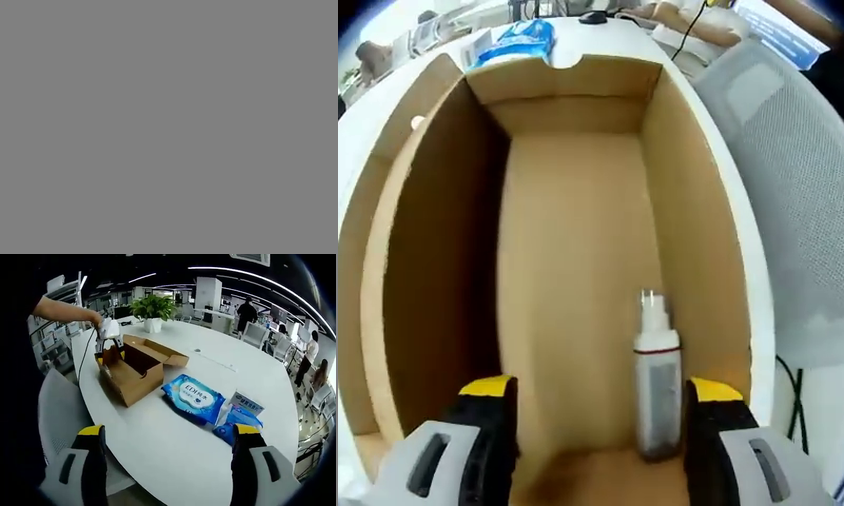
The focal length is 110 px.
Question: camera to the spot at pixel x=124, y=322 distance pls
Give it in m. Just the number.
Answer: 1.123

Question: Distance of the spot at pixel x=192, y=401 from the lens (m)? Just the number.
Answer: 0.306

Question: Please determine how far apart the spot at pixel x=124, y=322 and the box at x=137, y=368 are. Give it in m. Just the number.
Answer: 0.986

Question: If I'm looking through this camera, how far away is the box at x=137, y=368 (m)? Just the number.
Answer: 0.467

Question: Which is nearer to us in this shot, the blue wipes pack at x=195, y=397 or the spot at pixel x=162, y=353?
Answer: blue wipes pack at x=195, y=397

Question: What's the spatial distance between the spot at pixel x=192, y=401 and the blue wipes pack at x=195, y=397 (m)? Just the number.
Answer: 0.020

